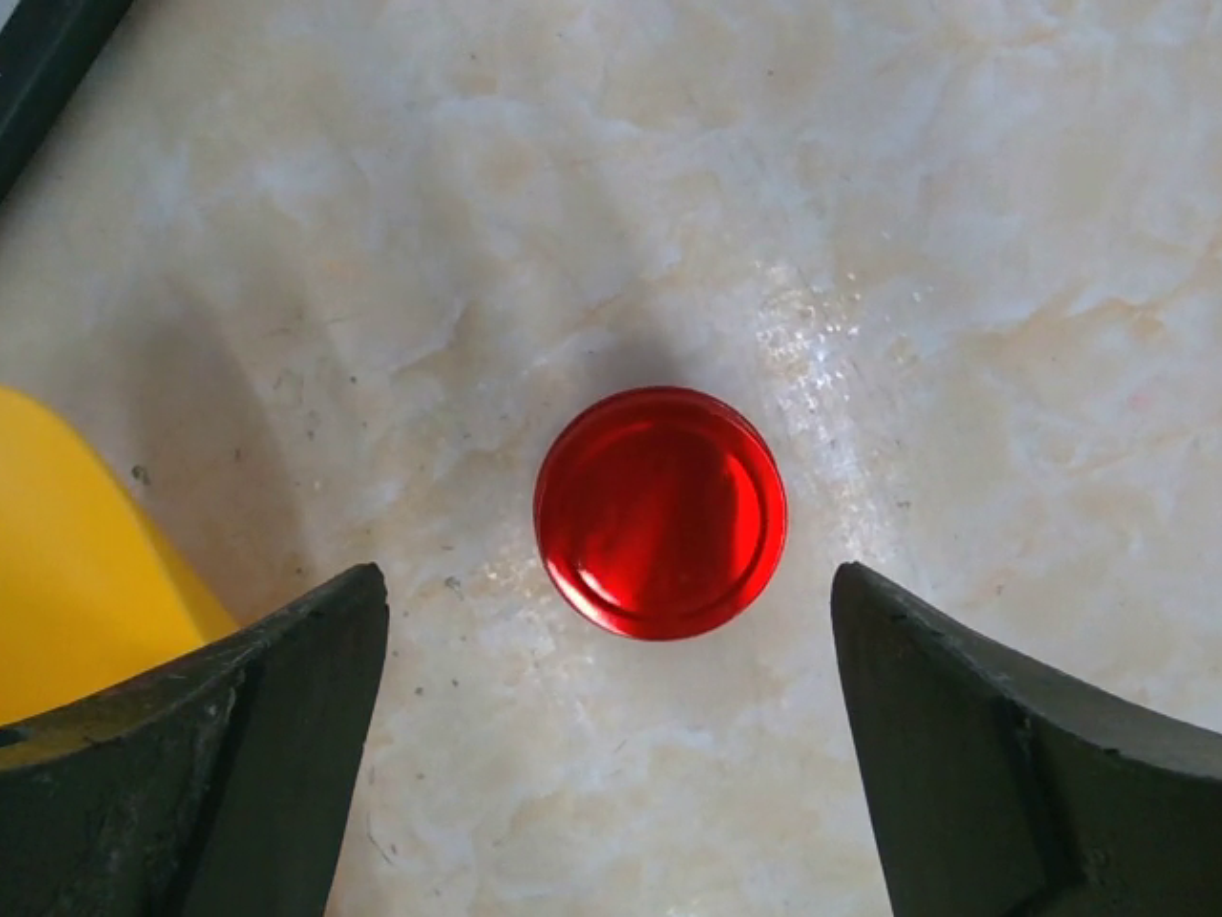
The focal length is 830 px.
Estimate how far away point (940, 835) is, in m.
0.099
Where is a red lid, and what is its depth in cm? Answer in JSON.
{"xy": [663, 516], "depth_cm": 20.3}
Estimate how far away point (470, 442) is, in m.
0.212
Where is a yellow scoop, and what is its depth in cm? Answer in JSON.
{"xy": [44, 600], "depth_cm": 17.3}
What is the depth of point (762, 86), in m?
0.197
